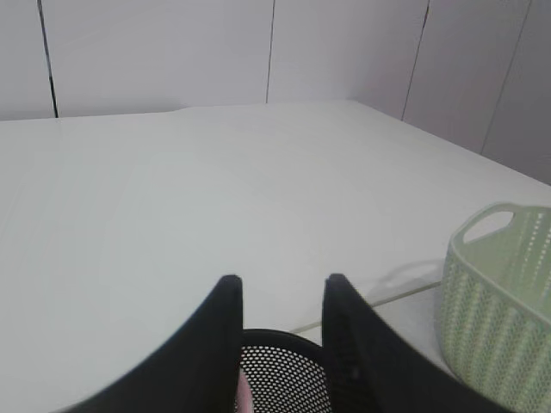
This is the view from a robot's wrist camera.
**Question:** Compute the depth of point [369, 188] in camera coordinates.
**Answer:** 56.0 centimetres

**Question:** Distance from point [537, 83] to point [369, 188]?
**Answer:** 77.8 centimetres

**Question:** Please estimate how far point [152, 364] lies from point [432, 95].
**Answer:** 108.3 centimetres

**Question:** In this picture, how far from the camera is point [219, 289]?
**Answer:** 10.7 centimetres

**Question:** I'd like the distance from the camera to point [149, 225].
**Answer:** 43.7 centimetres

**Question:** What distance separates point [59, 377] from the camera?
**Answer:** 27.2 centimetres

**Question:** please estimate depth for point [152, 364]
**Answer:** 7.6 centimetres

**Question:** what is distance of point [432, 95] to the camera
**Answer:** 104.4 centimetres

